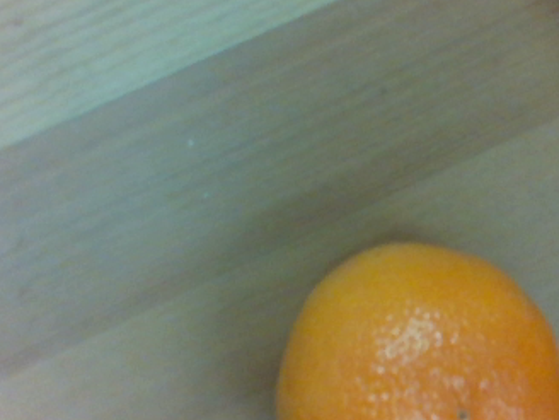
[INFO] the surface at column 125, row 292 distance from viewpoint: 22.4 cm.
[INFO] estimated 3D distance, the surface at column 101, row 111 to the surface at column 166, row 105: 1.4 cm.
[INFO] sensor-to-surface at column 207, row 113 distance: 22.6 cm.
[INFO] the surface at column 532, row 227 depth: 22.8 cm.
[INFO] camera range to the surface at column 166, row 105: 22.5 cm.
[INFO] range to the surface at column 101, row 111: 22.4 cm.
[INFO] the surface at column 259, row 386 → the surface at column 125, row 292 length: 3.5 cm.
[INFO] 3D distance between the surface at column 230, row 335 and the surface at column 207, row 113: 4.8 cm.
